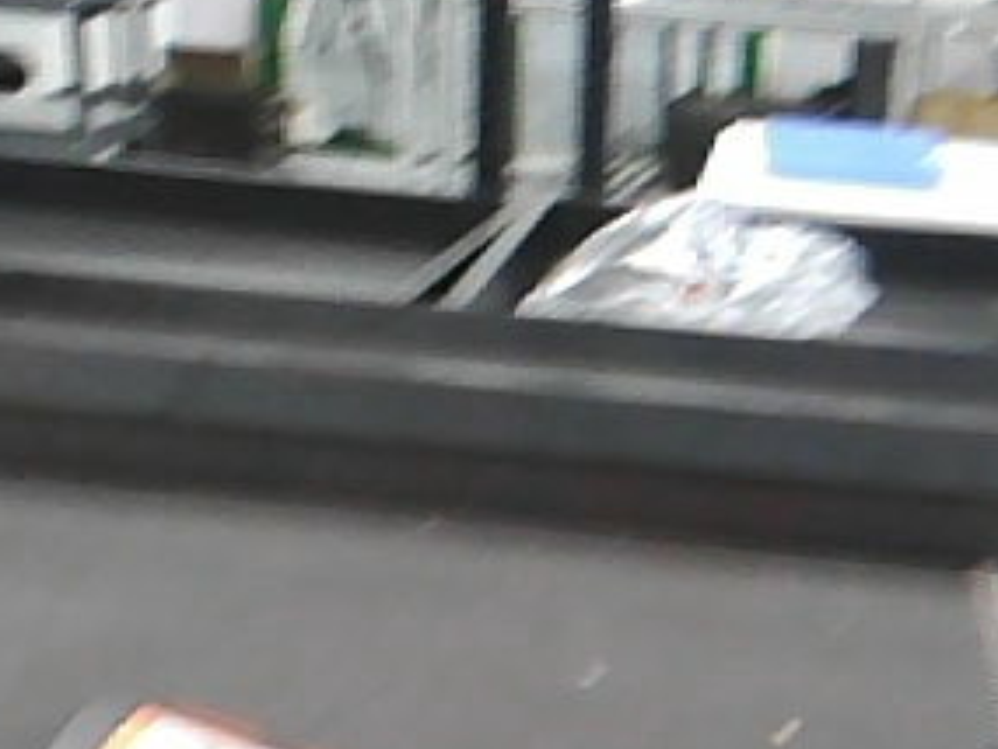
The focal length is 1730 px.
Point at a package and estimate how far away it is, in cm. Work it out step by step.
Pixel: (684, 260)
Edge pixels: (574, 253), (870, 279)
Size in pixels = √((870 - 574)² + (279 - 253)²) = 297 px
True size ≈ 29.9 cm
Depth = focal length × true size / size in pixels = 1730 × 29.9 / 297 = 174.2 cm
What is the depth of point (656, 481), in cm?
96.0
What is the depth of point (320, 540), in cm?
93.7
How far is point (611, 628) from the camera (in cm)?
84.8
